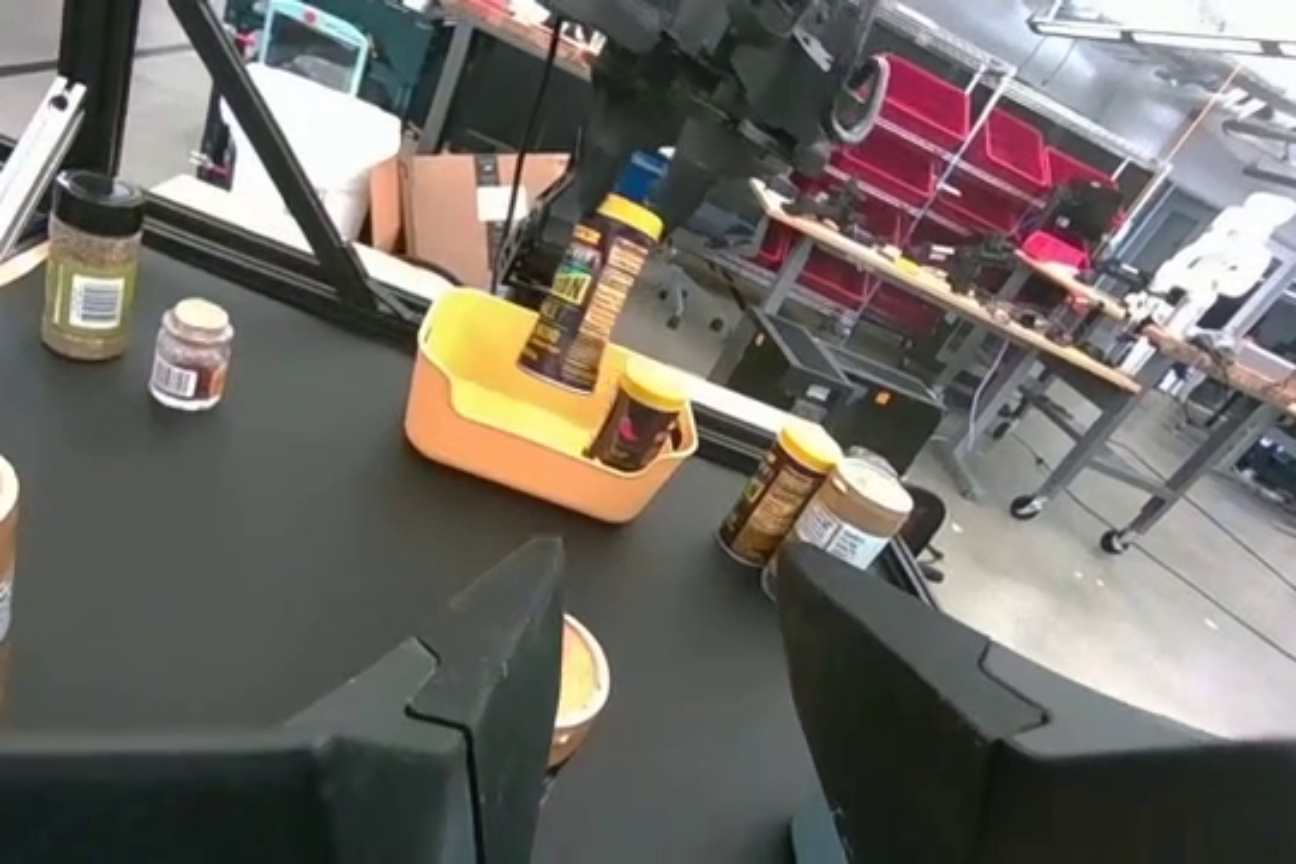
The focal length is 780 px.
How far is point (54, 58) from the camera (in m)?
3.17
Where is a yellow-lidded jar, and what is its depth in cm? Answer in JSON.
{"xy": [800, 459], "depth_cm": 55.5}
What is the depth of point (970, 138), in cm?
424.5
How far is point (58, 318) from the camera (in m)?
0.45
